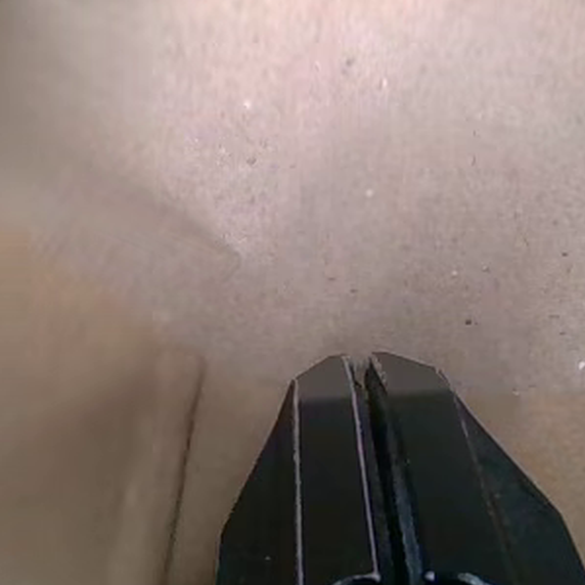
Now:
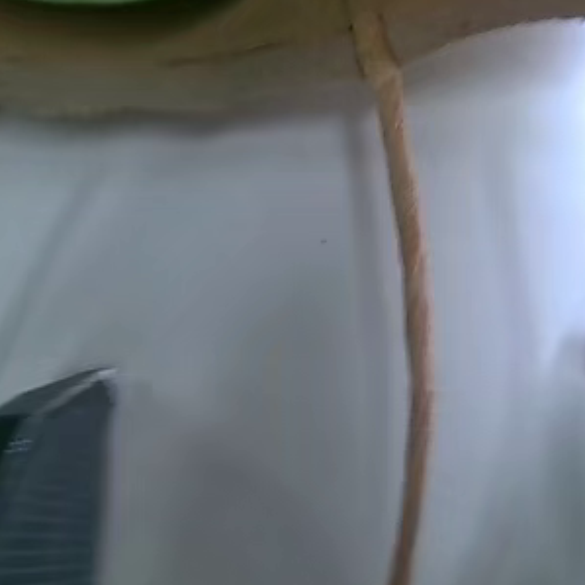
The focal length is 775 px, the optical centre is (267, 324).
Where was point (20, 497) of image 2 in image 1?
on the gripper
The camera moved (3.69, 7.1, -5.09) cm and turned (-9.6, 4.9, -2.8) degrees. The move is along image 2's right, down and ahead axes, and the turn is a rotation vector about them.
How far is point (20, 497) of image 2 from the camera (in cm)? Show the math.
Match in image 1: it moves with the camera, so can't triangulate
Depth ≈ 7.2 cm
